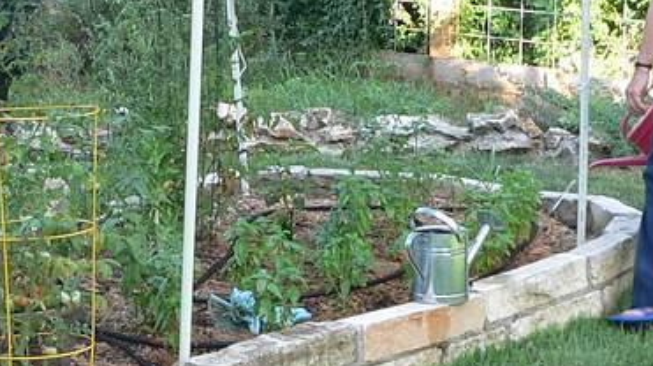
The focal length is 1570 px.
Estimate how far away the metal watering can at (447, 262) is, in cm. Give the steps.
Endpoints: (445, 212), (417, 303)
Actual size ≈ 32.4 cm
Size in pixels = √((445 − 417)² + (303 − 212)²) = 95 px
Depth = focal length × actual size / size in pixels = 1570 × 32.4 / 95 = 535.5 cm
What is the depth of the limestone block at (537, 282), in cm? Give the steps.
Endpoints: (471, 300), (586, 258)
Actual size ≈ 45.0 cm
Size in pixels = √((586 − 471)² + (300 − 258)²) = 122 px
Depth = focal length × actual size / size in pixels = 1570 × 45.0 / 122 = 579.1 cm
